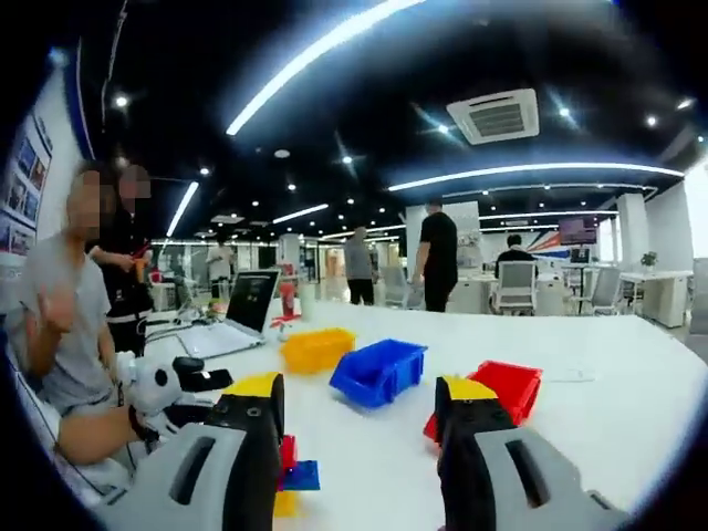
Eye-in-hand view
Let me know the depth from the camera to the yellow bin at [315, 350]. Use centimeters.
Maybe 50.1 centimeters.
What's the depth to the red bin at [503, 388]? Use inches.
Roughly 11.6 inches.
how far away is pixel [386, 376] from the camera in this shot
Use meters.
Depth: 0.353 meters.
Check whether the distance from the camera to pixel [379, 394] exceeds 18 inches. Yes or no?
no
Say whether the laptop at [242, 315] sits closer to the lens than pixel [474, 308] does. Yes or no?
yes
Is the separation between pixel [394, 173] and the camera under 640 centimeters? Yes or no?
yes
